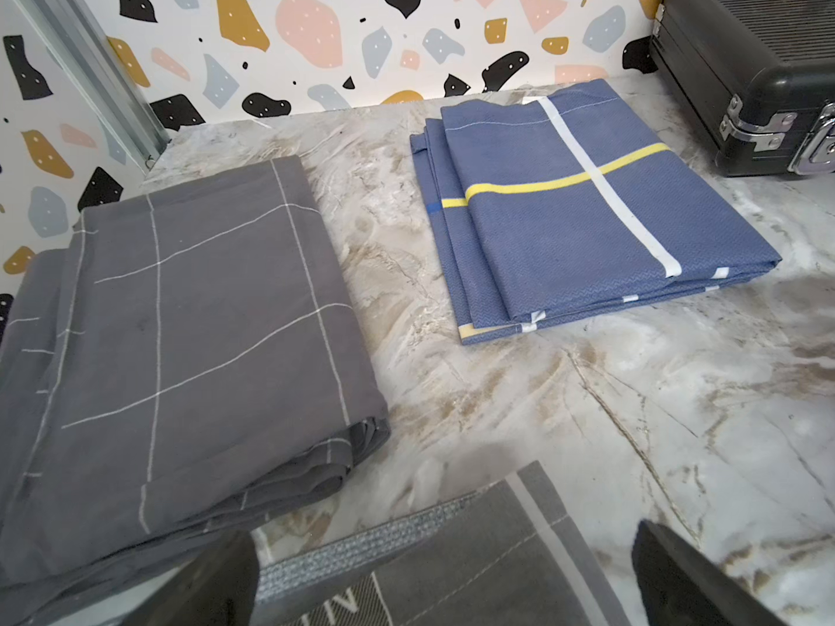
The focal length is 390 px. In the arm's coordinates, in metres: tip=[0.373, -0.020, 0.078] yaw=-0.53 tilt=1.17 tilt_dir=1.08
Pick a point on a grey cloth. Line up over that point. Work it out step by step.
Grey cloth: at (186, 406)
Where the gripper would land: (460, 575)
Offset right in the image ≈ -0.124 m
Offset up in the image ≈ 0.064 m
Image right, in the arm's axes = (cos(yaw), sin(yaw)) = (cos(-0.53), sin(-0.53)) = (0.863, -0.506)
Image up, in the arm's axes = (-sin(yaw), cos(yaw)) = (0.506, 0.863)
Move = offset right * image right + offset up * image up = -0.124 * (0.863, -0.506) + 0.064 * (0.506, 0.863) = (-0.075, 0.118) m
Goal = tip + move = (0.373, -0.020) + (-0.075, 0.118) = (0.298, 0.098) m
Length of the move = sqrt((-0.075)^2 + 0.118^2) = 0.140 m
Lined up already (within 0.02 m)? 0.140 >= 0.02, so no
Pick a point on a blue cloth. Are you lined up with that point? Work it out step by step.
Blue cloth: at (548, 258)
Where the gripper would land: (460, 575)
Offset right in the image ≈ 0.053 m
Offset up in the image ≈ 0.142 m
Image right, in the arm's axes = (cos(yaw), sin(yaw)) = (cos(-0.53), sin(-0.53)) = (0.863, -0.506)
Image up, in the arm's axes = (-sin(yaw), cos(yaw)) = (0.506, 0.863)
Move = offset right * image right + offset up * image up = 0.053 * (0.863, -0.506) + 0.142 * (0.506, 0.863) = (0.118, 0.096) m
Goal = tip + move = (0.373, -0.020) + (0.118, 0.096) = (0.491, 0.076) m
Length of the move = sqrt(0.118^2 + 0.096^2) = 0.152 m
Lined up (within 0.02 m)? 0.152 >= 0.02, so no
